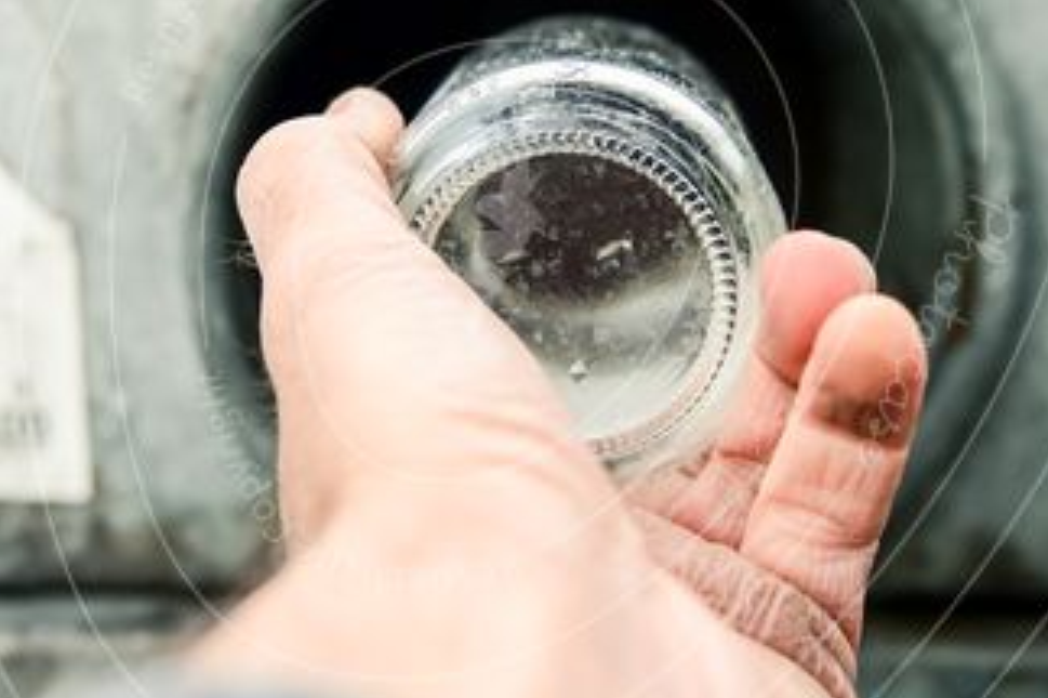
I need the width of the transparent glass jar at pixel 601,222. 5.7 centimeters
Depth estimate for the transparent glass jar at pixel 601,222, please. 53.4 centimeters
